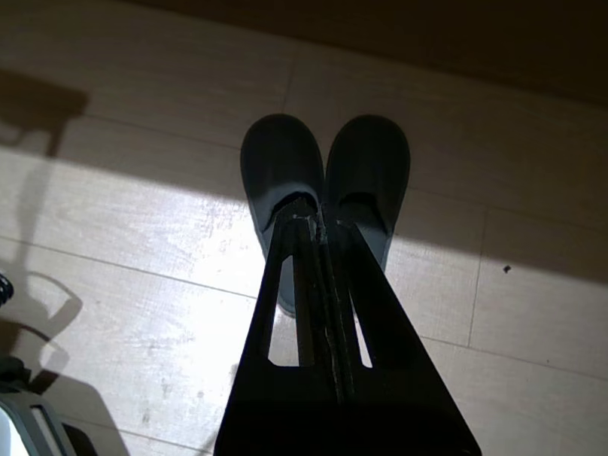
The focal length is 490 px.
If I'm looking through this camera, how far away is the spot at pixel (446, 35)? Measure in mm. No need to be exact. 747
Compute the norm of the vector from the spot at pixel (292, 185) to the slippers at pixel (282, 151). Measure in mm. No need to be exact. 68
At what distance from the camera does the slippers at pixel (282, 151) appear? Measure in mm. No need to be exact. 635
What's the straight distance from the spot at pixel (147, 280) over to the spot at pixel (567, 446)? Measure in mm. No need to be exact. 567
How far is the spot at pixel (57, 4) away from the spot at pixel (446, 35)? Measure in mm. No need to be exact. 586
